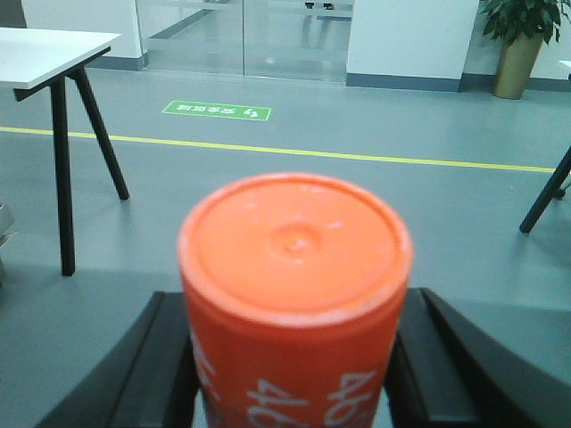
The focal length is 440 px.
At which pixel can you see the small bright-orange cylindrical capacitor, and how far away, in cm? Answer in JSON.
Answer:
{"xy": [294, 259], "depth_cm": 8.2}

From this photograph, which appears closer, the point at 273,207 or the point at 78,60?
the point at 273,207

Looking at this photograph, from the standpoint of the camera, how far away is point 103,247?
1.806 m

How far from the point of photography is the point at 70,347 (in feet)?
4.491

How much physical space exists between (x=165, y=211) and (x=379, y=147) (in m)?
1.420

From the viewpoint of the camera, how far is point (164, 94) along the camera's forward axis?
3576 mm

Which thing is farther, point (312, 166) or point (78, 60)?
point (312, 166)

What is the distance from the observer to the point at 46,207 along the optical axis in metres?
2.051

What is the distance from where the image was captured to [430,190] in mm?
2324

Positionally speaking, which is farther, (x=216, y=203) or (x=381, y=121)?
(x=381, y=121)

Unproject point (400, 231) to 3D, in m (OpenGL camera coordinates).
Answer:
(0.023, -0.006, -0.088)

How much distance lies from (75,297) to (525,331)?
1.541 m

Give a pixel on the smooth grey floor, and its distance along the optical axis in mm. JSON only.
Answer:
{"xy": [463, 214], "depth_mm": 2124}

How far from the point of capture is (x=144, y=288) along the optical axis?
1602mm

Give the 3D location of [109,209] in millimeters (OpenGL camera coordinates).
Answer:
(-806, -48, -2053)

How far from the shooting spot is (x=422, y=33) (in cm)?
371.5

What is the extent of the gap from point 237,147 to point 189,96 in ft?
3.502

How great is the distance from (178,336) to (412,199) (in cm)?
224.6

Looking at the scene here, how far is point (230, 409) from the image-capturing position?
86 millimetres
